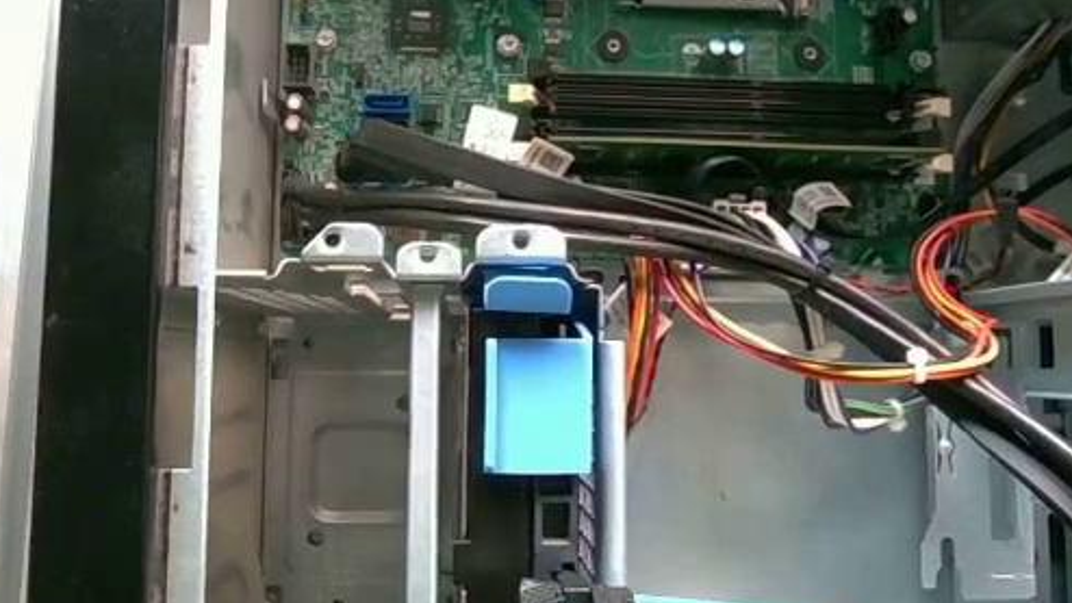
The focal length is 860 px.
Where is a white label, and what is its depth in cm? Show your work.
Position in the image: (819, 198)
Opposite edges: (791, 216), (838, 188)
Apparent size = sqrt((838 - 791)^2 + (216 - 188)^2) = 55 px
Actual size: about 1.8 cm
Distance = focal length * actual size / apparent size = 860 * 1.8 / 55 = 28.1 cm
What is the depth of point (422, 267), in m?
0.162
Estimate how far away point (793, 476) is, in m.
0.325
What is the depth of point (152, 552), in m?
0.142
